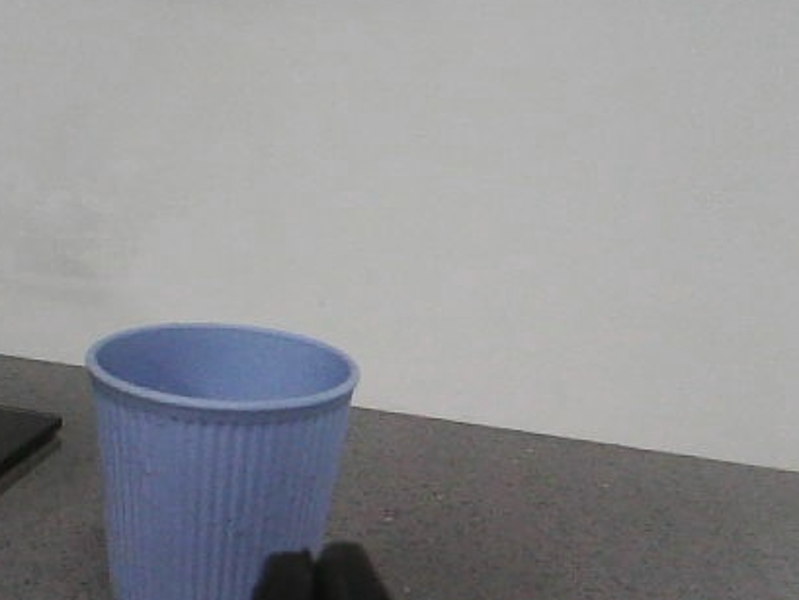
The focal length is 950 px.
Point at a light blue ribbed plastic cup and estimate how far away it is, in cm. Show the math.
Location: (223, 417)
Endpoints: (105, 522), (331, 498)
Apparent size = sqrt((331 - 105)^2 + (522 - 498)^2) = 227 px
Physical size: about 6.6 cm
Distance = focal length * physical size / apparent size = 950 * 6.6 / 227 = 27.6 cm
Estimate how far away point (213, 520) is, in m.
0.256
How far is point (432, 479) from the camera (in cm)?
48.6
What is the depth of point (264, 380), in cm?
32.1
